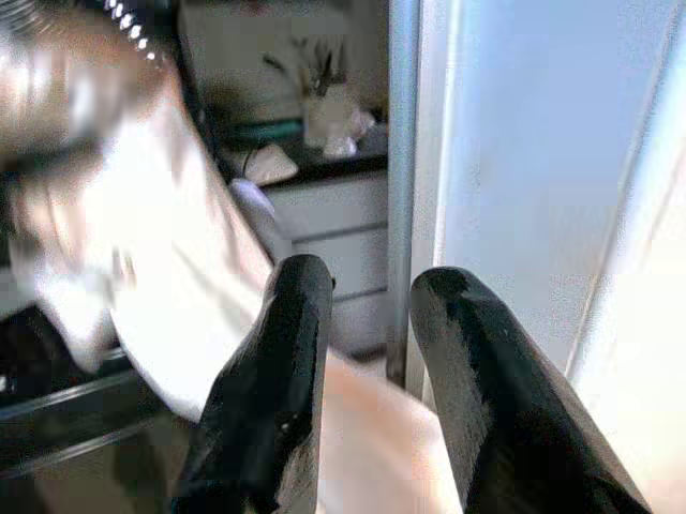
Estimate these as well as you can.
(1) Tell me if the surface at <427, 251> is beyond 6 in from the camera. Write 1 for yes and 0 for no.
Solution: 1
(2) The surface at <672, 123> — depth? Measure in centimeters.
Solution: 16.5 cm.
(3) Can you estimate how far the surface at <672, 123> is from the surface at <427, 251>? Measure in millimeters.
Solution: 173 mm.
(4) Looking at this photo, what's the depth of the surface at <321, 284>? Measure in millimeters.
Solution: 89 mm.
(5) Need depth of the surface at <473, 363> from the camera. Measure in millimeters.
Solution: 67 mm.
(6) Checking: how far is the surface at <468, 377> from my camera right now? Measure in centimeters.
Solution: 6.7 cm.
